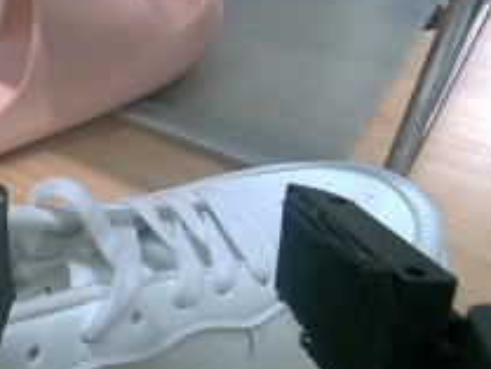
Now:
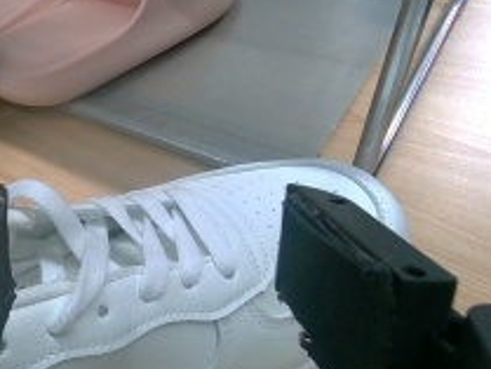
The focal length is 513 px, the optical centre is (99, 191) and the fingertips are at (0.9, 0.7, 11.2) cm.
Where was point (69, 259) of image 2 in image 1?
[97, 261]
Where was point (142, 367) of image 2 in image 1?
out of view
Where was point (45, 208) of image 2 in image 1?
[76, 207]
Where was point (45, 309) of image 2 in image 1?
[79, 314]
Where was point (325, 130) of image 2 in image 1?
[351, 131]
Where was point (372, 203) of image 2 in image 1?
[408, 208]
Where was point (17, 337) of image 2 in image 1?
[50, 343]
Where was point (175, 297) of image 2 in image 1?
[208, 303]
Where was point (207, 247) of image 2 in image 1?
[241, 252]
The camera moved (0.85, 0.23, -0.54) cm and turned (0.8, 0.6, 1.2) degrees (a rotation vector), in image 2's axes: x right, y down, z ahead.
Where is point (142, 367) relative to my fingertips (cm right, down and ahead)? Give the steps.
Match in image 1: out of view, so can't triangulate
Estimated depth: about 15.7 cm
Right of the camera = (x - centre x) * depth / focal length = (142 - 99) * 15.7 / 513 = 1.3 cm
Down from the camera = (y - centre y) * depth / focal length = (367 - 191) * 15.7 / 513 = 5.4 cm
Offset = (right, down, depth) - fingertips = (1.3, 5.4, 15.7) - (0.9, 0.7, 11.2) = (0.4, 4.7, 4.5) cm
Is that point where the fingertips would close? no
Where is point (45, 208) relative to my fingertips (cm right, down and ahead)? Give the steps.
Match in image 1: (76, 207)
Lens distortion: small
With the camera's turn undone = (76, 207) rotated by (-0.8, -0.6, -1.2) degrees = (71, 215)
Disparity in x = 71 - 45 = 26 px
Pixels from centre = 71 - 99 = -28 px
Depth = (focal length * move right - pixels from centre * move ahead) / disparity = (513 * 0.85 - (-28) * (-0.54)) / 26 = (436.05 - 15.12) / 26 = 420.93 / 26 = 16.2 cm
Right of the camera = (x - centre x) * depth / focal length = (45 - 99) * 16.2 / 513 = -1.7 cm
Down from the camera = (y - centre y) * depth / focal length = (208 - 191) * 16.2 / 513 = 0.5 cm
Offset = (right, down, depth) - fingertips = (-1.7, 0.5, 16.2) - (0.9, 0.7, 11.2) = (-2.6, -0.2, 5.0) cm
Is that point where the fingertips would close? no
